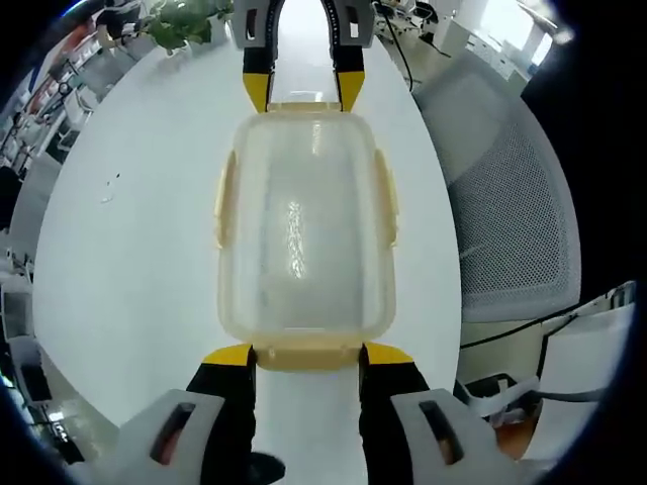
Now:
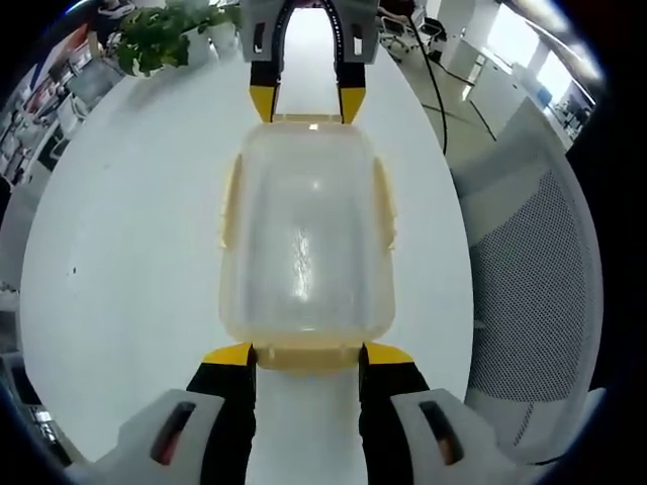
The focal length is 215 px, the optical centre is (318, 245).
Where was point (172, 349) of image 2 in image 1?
[212, 186]
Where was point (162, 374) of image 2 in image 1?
[196, 210]
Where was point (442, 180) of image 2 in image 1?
[404, 96]
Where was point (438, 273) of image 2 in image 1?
[403, 137]
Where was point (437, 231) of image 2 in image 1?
[400, 118]
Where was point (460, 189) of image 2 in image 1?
[421, 104]
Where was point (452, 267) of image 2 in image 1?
[414, 136]
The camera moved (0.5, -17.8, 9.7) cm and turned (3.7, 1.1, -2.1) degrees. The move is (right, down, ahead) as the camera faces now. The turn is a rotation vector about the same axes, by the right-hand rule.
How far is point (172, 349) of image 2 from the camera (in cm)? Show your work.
In image 1: (212, 186)
Lens distortion: too large to triangulate
Depth by eye ≈ 16.7 cm
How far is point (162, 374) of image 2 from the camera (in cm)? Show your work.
In image 1: (196, 210)
Lens distortion: too large to triangulate
Depth by eye ≈ 15.5 cm
